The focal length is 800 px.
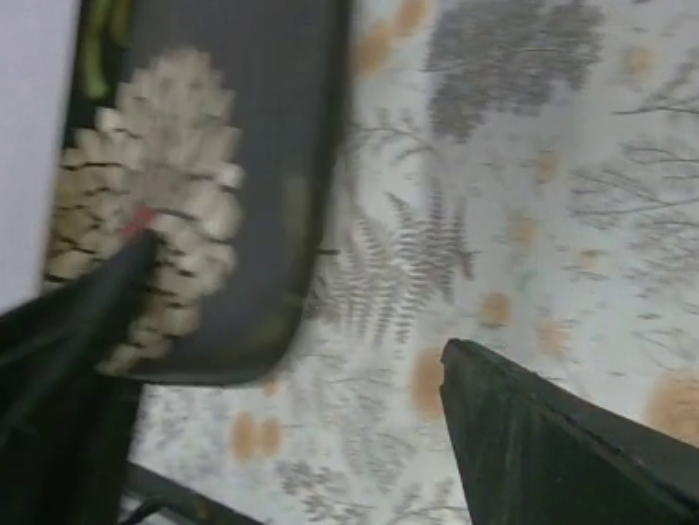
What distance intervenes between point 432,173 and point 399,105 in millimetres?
61

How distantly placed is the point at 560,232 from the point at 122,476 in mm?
244

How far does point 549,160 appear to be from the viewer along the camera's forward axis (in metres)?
0.41

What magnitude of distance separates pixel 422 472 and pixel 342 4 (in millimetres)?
309

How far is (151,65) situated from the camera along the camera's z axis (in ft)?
0.96

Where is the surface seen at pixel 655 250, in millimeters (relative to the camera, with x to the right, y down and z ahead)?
(128, -5, 361)

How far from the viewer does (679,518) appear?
77 mm

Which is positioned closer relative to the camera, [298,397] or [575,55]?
[575,55]

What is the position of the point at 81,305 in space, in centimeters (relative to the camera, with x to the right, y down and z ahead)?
(-9.3, 1.5, 26.5)

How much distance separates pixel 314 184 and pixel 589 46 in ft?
0.84

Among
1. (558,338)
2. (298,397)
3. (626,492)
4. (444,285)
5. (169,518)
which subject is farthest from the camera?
(169,518)

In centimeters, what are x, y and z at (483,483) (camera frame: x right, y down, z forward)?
(2.0, 3.5, 13.0)

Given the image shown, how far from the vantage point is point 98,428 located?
25.3cm

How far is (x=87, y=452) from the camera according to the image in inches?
9.83

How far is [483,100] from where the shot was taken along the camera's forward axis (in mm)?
458

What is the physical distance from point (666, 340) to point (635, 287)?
2.7 cm

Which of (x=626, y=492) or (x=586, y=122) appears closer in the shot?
(x=626, y=492)

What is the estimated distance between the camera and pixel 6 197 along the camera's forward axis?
0.84 meters

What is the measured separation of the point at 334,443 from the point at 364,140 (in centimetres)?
20.2

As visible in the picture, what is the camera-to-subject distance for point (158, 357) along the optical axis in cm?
23.8

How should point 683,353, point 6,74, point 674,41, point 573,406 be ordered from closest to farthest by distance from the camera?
point 573,406
point 683,353
point 674,41
point 6,74

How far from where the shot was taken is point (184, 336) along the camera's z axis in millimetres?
232
